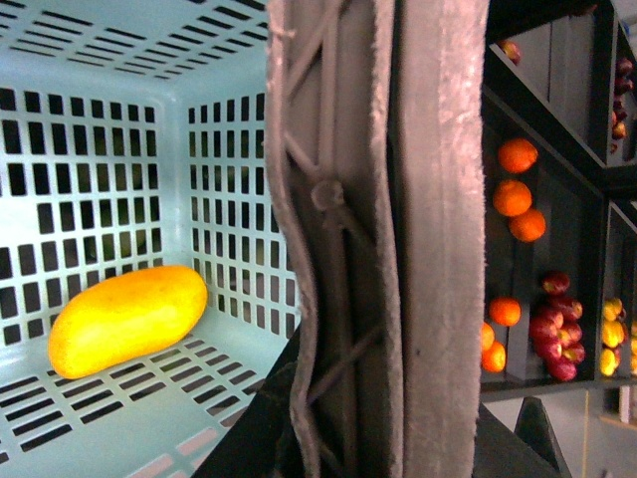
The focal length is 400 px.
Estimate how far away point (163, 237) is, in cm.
32.9
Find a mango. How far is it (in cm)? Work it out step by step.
Position in the image: (137, 313)
Edges: (112, 278), (139, 355)
Size in pixels = √((139 - 112)² + (355 - 278)²) = 82 px
Physical size ≈ 5.8 cm
Depth = focal length · physical size / size in pixels = 400 · 5.8 / 82 = 28.3 cm
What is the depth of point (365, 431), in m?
0.072
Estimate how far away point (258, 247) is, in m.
0.296
